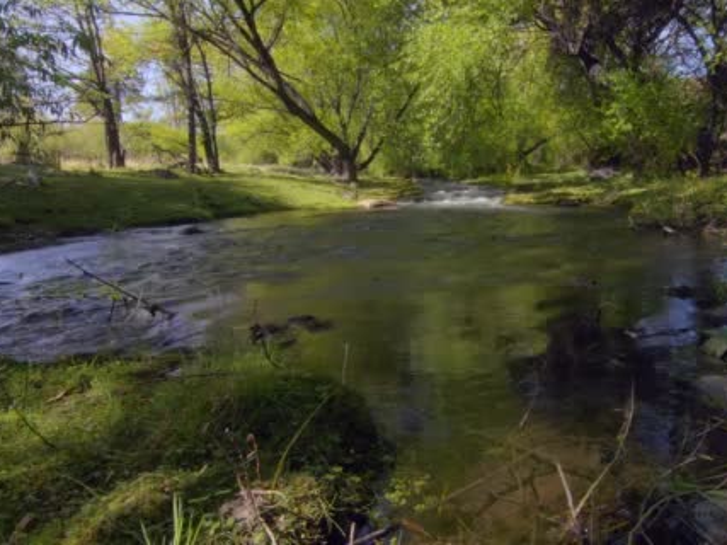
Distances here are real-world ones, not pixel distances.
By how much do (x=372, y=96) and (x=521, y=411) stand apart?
2470 centimetres

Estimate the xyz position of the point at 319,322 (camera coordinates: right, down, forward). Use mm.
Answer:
(-459, 542, 6146)

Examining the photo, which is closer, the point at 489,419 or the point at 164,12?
the point at 489,419

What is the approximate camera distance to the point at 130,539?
2.29 m

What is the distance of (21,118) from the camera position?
24.8ft

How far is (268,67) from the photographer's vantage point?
21943mm

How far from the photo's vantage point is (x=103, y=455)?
2851 mm

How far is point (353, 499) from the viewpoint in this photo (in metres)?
2.71

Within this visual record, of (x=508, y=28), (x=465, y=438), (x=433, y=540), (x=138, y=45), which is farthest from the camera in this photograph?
(x=138, y=45)

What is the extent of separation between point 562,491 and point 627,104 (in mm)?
15528

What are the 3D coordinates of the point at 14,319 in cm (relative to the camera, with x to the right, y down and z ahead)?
(-400, 54, 699)

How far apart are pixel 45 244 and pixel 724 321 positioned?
44.2 ft

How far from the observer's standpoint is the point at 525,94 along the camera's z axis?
19578 mm

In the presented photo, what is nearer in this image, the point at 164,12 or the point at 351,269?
the point at 351,269

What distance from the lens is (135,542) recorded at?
7.48ft

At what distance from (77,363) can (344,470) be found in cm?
271

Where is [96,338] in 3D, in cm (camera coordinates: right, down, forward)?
(-267, 66, 600)

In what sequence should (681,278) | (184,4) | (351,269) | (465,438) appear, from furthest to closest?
(184,4)
(351,269)
(681,278)
(465,438)

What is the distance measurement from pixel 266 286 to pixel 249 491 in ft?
20.1

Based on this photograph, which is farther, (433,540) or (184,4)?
(184,4)

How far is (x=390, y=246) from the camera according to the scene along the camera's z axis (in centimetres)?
1178

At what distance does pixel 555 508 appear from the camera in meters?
2.61

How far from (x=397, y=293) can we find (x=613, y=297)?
2733 millimetres
